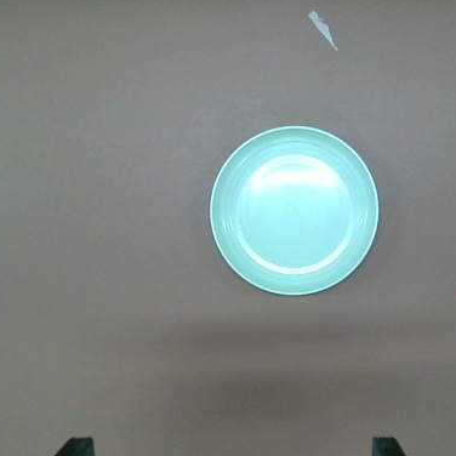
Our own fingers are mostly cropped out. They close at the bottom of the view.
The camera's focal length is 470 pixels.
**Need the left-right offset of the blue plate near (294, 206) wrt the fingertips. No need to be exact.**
Right by 2 inches.

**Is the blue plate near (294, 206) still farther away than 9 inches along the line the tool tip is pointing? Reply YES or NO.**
YES.

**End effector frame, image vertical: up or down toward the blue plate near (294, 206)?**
Up.

